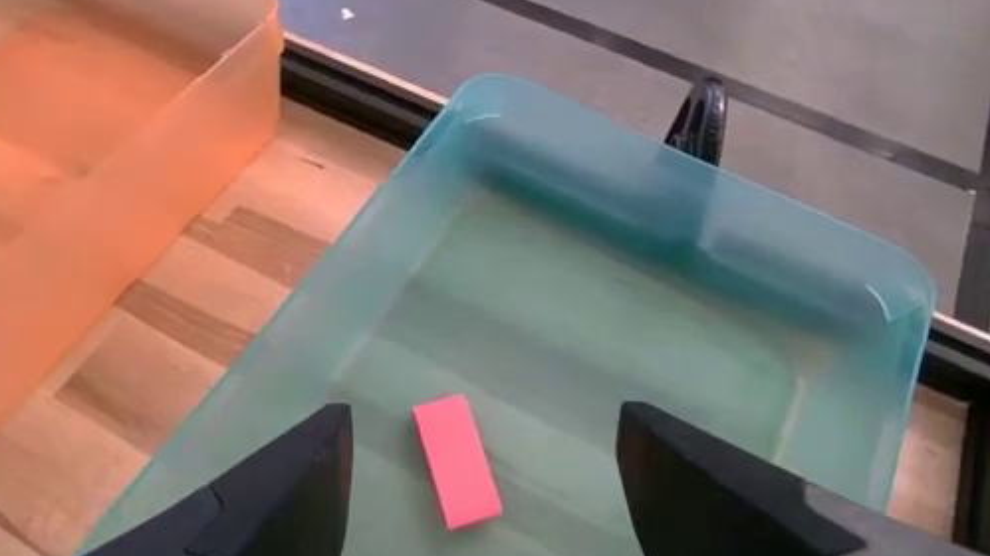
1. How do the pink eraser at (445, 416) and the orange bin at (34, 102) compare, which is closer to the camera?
the pink eraser
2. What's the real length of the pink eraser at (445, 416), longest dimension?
4.7 cm
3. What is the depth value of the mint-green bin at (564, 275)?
29.2 cm
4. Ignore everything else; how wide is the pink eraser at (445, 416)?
2.1 cm
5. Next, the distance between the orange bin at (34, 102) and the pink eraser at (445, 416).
26.9 cm
